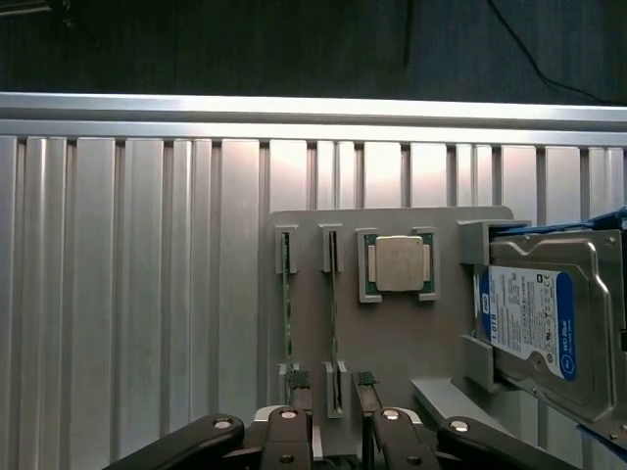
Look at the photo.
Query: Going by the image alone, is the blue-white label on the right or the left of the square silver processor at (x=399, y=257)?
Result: Right.
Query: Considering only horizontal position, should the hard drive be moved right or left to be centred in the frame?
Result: Left.
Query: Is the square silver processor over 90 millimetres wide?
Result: No.
